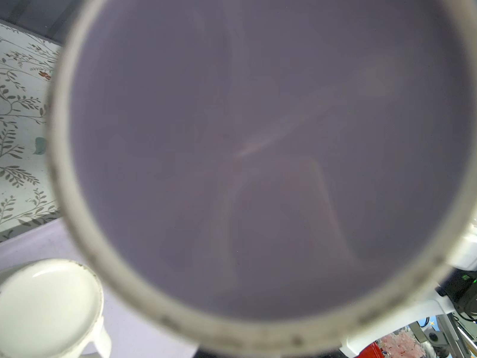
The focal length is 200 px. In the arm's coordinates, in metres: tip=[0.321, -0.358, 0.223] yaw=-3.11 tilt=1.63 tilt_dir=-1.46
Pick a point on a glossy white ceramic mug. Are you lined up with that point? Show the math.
Glossy white ceramic mug: pixel (34, 308)
Going straight down, the gripper lands: below the picture
Error right in the picture ≈ -0.058 m
Error up in the picture ≈ 0.010 m
Picture right, in the arm's axes = (cos(yaw), sin(yaw)) = (cos(-3.11), sin(-3.11)) = (-1.000, -0.032)
Picture up, in the arm's axes = (-sin(yaw), cos(yaw)) = (0.032, -1.000)
Move = error right · picture right + error up · picture up = -0.058 · (-1.000, -0.032) + 0.010 · (0.032, -1.000) = (0.058, -0.008) m
Target = tip + move = (0.321, -0.358) + (0.058, -0.008) = (0.379, -0.366) m
Distance to move = √(0.058² + (-0.008)²) = 0.059 m
Lined up (within 0.02 m)? 0.059 ≥ 0.02, so no
